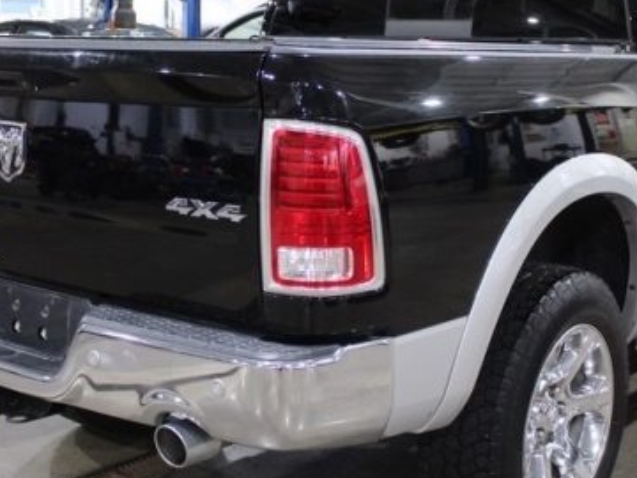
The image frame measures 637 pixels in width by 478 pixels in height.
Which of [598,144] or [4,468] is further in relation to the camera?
[4,468]

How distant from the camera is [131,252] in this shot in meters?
2.41

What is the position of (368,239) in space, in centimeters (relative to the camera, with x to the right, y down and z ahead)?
(10, 0, 215)

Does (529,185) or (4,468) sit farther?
(4,468)

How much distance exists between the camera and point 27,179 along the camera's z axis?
258 cm

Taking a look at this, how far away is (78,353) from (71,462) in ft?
4.19

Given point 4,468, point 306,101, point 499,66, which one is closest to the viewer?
point 306,101

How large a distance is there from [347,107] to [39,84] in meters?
0.80

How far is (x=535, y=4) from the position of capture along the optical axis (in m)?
3.48

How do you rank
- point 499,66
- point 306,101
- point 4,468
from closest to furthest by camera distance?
point 306,101 → point 499,66 → point 4,468

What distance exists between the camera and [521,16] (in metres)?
3.50

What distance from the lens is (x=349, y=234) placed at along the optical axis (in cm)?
213

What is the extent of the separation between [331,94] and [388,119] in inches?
5.9

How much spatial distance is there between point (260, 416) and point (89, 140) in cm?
75

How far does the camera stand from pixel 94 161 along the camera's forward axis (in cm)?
244

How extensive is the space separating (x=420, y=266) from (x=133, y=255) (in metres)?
0.62

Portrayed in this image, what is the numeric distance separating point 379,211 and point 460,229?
0.27 metres

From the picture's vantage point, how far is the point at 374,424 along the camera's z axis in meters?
2.24

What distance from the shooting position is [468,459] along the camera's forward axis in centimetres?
254

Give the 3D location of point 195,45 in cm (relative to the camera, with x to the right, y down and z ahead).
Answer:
(-26, -41, 234)

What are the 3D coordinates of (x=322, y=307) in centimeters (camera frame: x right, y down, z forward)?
(1, 13, 215)

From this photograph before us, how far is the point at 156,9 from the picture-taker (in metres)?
17.4
